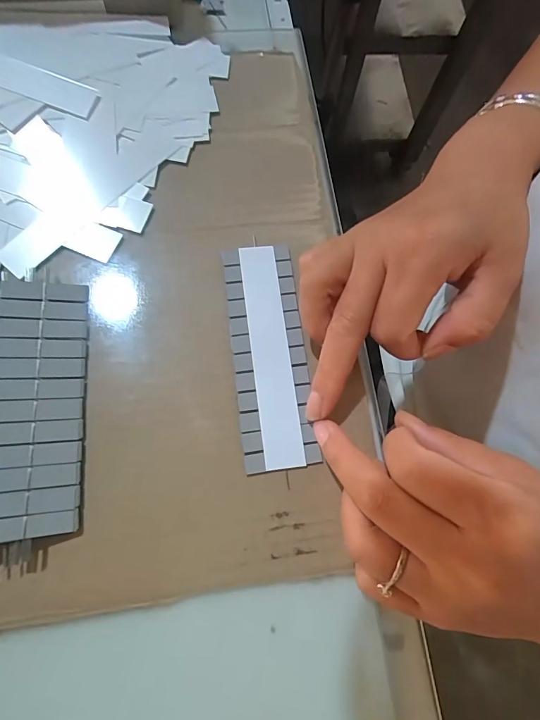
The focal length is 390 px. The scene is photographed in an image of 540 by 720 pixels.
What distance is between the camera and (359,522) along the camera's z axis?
0.170m

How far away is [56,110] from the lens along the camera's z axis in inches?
9.47

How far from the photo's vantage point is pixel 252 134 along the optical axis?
26.2cm

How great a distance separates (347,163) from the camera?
115.0 cm

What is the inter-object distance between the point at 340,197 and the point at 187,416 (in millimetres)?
1182

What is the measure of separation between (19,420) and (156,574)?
9.8 cm

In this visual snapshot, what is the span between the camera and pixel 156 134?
9.84 inches

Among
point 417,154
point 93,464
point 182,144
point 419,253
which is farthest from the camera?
point 417,154

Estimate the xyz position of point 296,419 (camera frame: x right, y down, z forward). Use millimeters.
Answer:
(14, 31, 207)

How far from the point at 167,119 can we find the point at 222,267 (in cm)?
11.1

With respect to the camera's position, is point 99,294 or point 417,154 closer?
point 99,294

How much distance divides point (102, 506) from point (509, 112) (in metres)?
0.308

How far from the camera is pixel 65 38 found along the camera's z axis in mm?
259

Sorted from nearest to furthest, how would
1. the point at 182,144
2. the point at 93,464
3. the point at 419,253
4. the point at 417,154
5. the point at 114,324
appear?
the point at 419,253
the point at 93,464
the point at 114,324
the point at 182,144
the point at 417,154

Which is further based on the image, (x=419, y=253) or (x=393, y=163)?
(x=393, y=163)

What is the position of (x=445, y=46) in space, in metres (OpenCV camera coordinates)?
(0.388, -0.691, 0.871)

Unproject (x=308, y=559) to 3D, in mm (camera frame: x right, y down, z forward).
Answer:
(19, 96, 191)

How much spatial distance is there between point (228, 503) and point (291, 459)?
38mm

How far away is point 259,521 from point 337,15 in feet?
2.879

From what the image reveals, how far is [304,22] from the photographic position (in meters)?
0.701

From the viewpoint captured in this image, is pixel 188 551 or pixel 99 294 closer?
pixel 188 551

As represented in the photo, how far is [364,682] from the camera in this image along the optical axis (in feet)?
0.612

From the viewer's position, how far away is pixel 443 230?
171 millimetres
